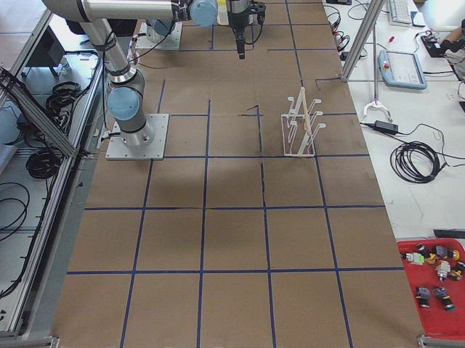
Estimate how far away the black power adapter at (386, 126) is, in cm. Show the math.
Real size ≈ 11.4 cm
Edges: (375, 124), (398, 129)
Apparent size = √((398 − 375)² + (129 − 124)²) = 24 px
Focal length ≈ 270 px
Depth = focal length × real size / apparent size = 270 × 11.4 / 24 = 128.2 cm
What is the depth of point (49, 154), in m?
1.95
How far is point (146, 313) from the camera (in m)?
0.88
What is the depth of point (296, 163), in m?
1.16
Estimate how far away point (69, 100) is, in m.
2.22
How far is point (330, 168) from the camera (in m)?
1.15
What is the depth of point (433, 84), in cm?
149.4
